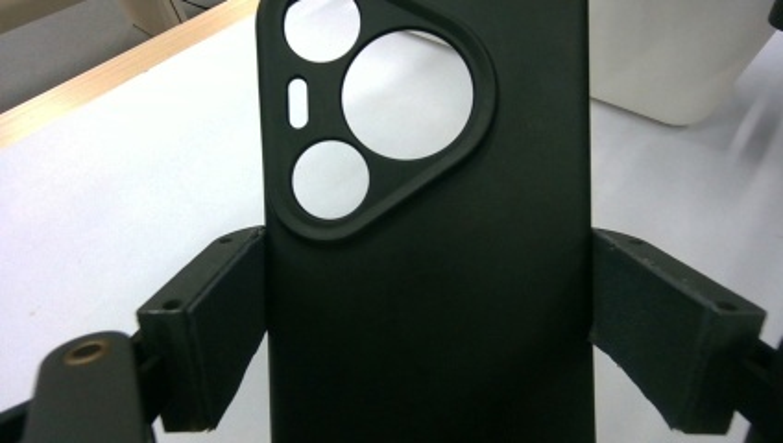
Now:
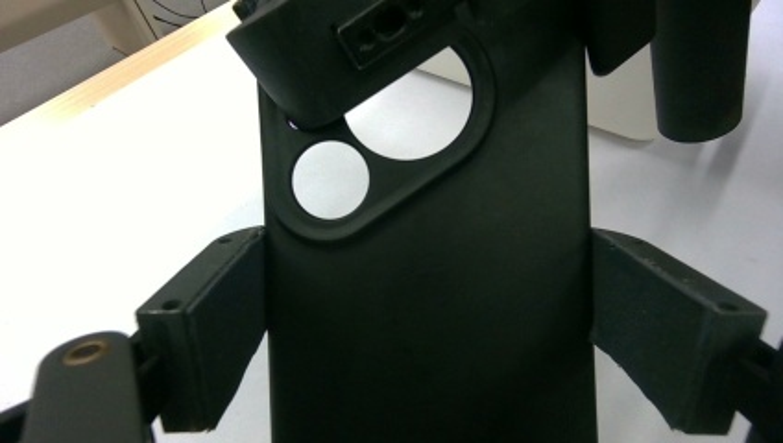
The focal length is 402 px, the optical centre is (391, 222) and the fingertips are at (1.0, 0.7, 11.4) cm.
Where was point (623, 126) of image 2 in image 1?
[658, 111]
